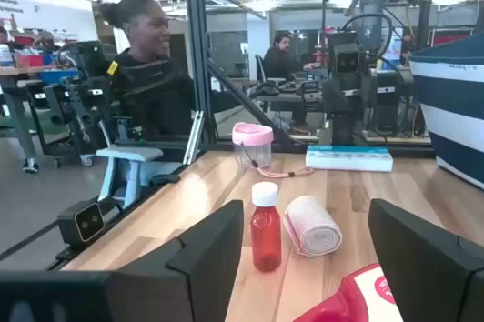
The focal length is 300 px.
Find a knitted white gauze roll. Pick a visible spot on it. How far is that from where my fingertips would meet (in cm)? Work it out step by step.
Where the fingertips would meet: at (308, 210), depth ≈ 10.9 cm
Knitted white gauze roll: at (312, 229), depth ≈ 36.6 cm
Forward = object depth − fingertip depth = 36.6 − 10.9 = 25.7 cm
Right of the fingertips ≈ 3.0 cm
Down from the fingertips ≈ 6.7 cm
Distance = √(forward² + right² + down²) = √(25.7² + 3.0² + 6.7²) = 26.7 cm
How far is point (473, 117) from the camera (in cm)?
43.2
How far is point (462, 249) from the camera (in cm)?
6.7
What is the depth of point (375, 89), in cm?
56.0
